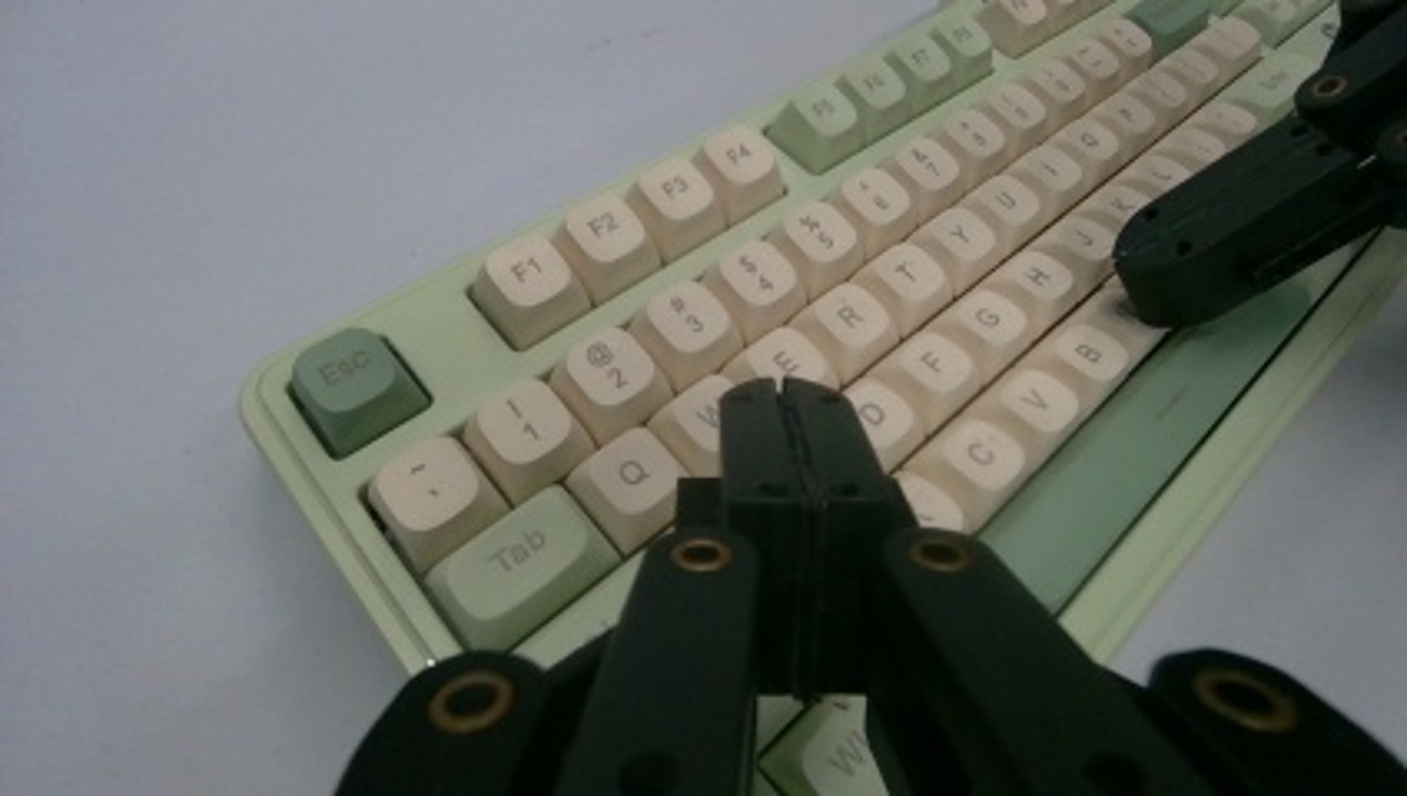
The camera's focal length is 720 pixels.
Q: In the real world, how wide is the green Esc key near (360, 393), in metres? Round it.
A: 0.02 metres
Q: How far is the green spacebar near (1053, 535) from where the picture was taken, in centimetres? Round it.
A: 13 centimetres
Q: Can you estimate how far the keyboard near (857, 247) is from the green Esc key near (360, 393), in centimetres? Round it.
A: 10 centimetres
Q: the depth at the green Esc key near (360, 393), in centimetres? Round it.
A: 13 centimetres
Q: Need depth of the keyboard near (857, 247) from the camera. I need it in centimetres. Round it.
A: 16 centimetres
